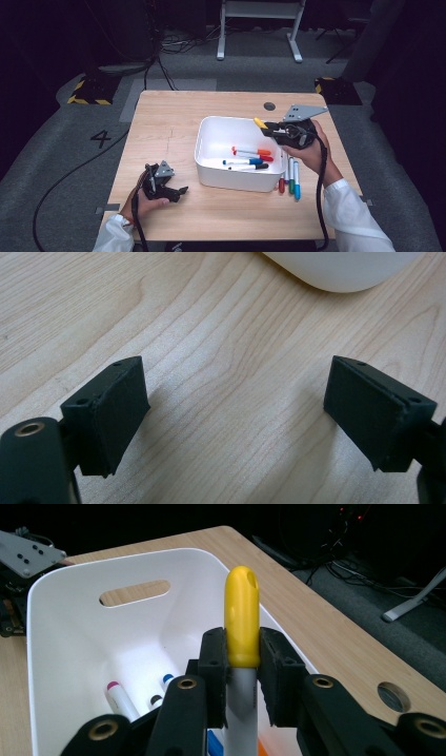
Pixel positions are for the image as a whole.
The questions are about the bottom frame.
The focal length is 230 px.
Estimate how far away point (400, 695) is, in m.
0.357
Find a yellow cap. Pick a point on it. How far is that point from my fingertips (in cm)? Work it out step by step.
Where the fingertips would meet: pixel (240, 643), depth ≈ 11.2 cm
Yellow cap: pixel (242, 616), depth ≈ 10.4 cm
Ahead = object depth - fingertip depth = 10.4 - 11.2 = -0.8 cm
Right of the fingertips ≈ 0.0 cm
Down from the fingertips ≈ -1.2 cm
Total distance = √(ahead² + right² + down²) = √((-0.8)² + 0.0² + (-1.2)²) = 1.4 cm
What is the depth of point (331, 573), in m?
1.768
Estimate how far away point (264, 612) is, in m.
0.213
